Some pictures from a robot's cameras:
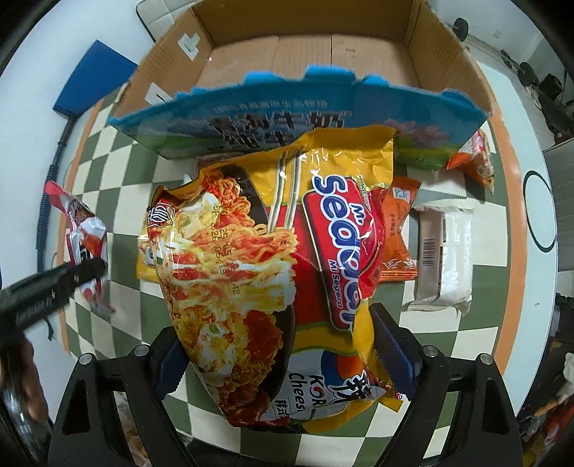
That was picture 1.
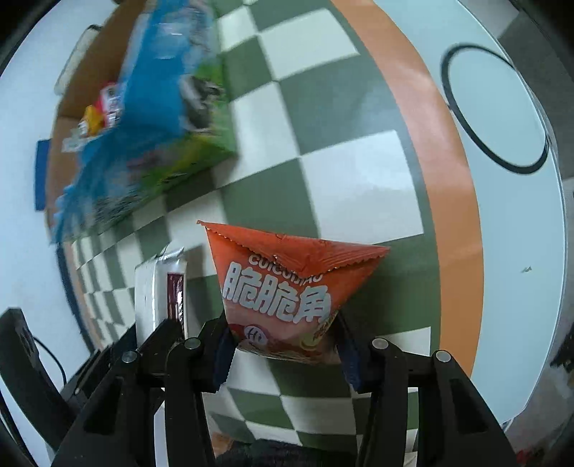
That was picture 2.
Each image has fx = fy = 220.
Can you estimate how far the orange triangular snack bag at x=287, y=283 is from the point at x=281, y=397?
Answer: 18.6 cm
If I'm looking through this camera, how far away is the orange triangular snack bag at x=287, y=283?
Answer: 8.4 cm
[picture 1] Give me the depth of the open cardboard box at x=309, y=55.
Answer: 22.4 cm
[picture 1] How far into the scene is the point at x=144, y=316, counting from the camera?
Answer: 25.0 cm
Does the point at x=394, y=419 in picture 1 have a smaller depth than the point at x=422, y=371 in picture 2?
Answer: no
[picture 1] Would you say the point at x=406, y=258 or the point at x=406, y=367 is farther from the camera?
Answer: the point at x=406, y=258
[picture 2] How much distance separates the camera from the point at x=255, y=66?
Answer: 15.0 cm
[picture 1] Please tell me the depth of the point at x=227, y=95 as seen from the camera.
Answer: 13.0 cm
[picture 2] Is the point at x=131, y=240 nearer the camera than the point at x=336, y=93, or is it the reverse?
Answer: the point at x=336, y=93
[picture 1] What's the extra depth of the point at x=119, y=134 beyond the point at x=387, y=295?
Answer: 9.2 cm
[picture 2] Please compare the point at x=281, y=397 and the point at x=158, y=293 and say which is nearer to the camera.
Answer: the point at x=158, y=293
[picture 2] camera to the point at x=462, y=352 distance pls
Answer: 12.3 cm
